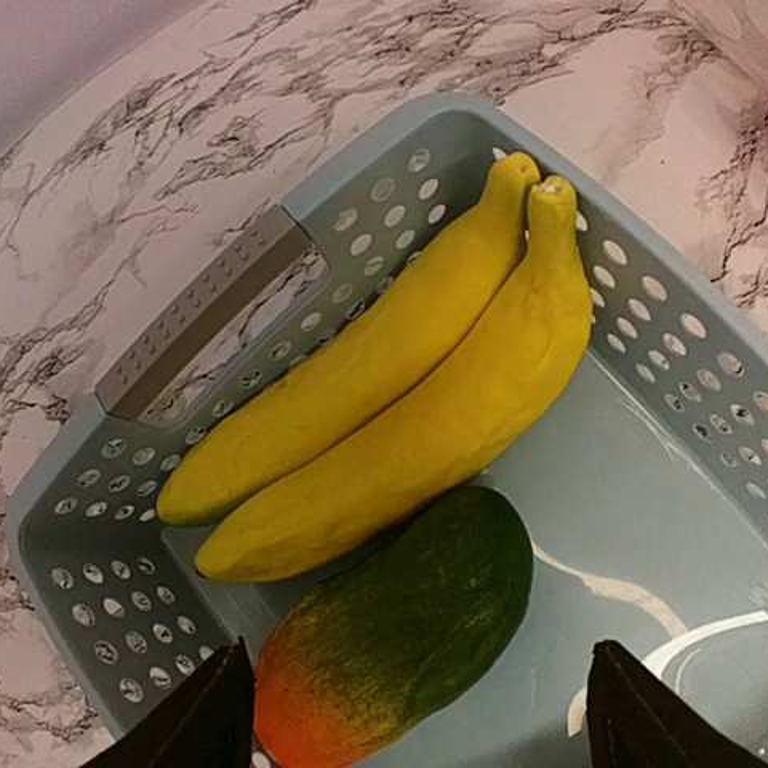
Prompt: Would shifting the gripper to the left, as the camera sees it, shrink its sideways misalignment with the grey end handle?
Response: yes

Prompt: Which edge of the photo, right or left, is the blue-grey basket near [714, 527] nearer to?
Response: right

